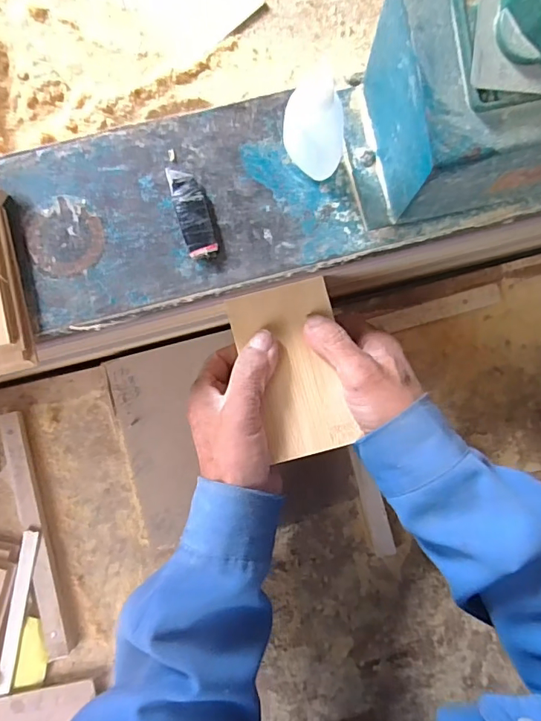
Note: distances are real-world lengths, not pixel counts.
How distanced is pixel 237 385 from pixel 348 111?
0.677 feet

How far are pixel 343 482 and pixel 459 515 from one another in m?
0.154

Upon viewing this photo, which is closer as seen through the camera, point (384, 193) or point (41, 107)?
point (384, 193)

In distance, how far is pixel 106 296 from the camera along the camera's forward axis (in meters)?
0.330

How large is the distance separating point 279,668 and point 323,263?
1.252 feet

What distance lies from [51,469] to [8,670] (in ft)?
0.612

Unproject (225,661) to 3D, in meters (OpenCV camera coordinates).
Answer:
(-0.030, 0.198, 0.317)

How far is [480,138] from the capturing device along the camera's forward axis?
0.812 feet

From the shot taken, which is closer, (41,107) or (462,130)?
(462,130)

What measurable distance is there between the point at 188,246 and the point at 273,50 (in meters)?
0.287

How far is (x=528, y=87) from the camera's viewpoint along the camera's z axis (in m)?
0.238

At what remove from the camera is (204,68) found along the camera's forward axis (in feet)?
1.570

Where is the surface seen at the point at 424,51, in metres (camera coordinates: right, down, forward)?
(0.077, -0.154, 0.239)

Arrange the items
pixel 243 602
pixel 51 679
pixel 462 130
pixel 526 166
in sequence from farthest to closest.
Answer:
pixel 51 679
pixel 243 602
pixel 526 166
pixel 462 130

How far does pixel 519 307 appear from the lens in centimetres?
47.9

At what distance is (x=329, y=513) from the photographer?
467 mm

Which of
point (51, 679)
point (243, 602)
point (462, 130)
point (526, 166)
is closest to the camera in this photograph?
point (462, 130)

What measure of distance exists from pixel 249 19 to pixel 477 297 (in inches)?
14.22

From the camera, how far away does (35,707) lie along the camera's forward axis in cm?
44.6

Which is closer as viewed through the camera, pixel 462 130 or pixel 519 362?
pixel 462 130

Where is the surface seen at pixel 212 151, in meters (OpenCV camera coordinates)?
(-0.041, -0.146, 0.336)

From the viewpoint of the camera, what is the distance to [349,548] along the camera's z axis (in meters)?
0.465

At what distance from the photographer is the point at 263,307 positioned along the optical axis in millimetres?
362
